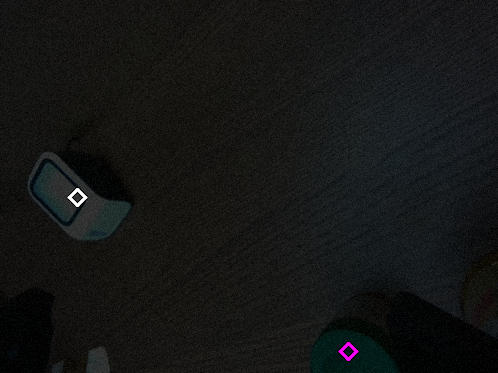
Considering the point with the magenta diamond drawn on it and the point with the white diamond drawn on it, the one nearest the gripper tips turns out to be the point with the magenta diamond drawn on it.
